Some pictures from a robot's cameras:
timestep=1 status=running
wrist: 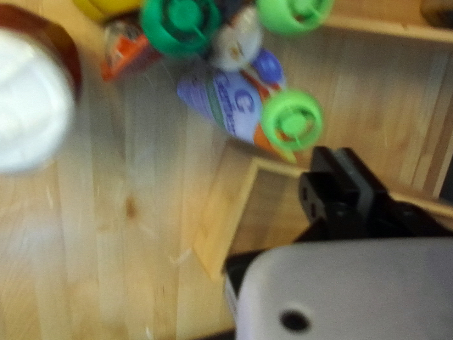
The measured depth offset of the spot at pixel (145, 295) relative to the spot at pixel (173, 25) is 9.0in.
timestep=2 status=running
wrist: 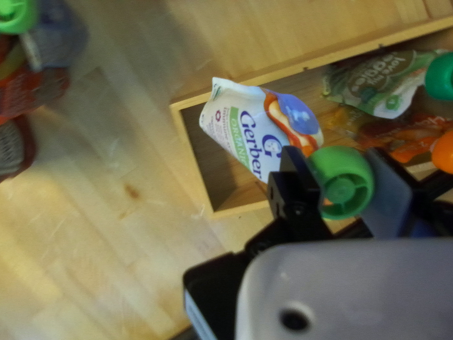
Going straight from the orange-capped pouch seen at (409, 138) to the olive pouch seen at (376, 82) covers 2.3in.
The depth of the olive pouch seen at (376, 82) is 11.7in.
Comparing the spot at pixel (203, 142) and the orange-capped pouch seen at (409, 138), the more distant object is the spot at pixel (203, 142).
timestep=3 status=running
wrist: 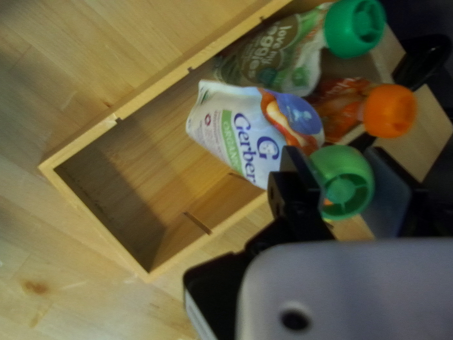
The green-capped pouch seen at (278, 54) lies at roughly 9.7in from the camera.
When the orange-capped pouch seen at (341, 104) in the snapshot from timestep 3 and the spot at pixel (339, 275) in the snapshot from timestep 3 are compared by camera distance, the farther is the orange-capped pouch seen at (341, 104) in the snapshot from timestep 3.
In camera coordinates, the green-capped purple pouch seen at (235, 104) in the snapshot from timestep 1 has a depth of 8.6in.
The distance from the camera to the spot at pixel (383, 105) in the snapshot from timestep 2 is 10.7in.
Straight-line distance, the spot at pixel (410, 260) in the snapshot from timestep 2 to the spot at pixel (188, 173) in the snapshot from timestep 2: 12.4in.
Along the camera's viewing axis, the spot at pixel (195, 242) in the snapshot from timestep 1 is 14.0in out.
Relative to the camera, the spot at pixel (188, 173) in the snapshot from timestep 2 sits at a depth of 15.3in.
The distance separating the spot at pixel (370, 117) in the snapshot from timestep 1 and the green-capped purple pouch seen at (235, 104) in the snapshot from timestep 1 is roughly 9.7in.
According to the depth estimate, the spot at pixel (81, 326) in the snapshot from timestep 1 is 13.2in from the camera.
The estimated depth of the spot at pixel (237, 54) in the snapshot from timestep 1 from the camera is 6.9in.
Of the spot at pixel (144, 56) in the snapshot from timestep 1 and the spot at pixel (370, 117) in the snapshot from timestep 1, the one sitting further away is the spot at pixel (370, 117) in the snapshot from timestep 1.
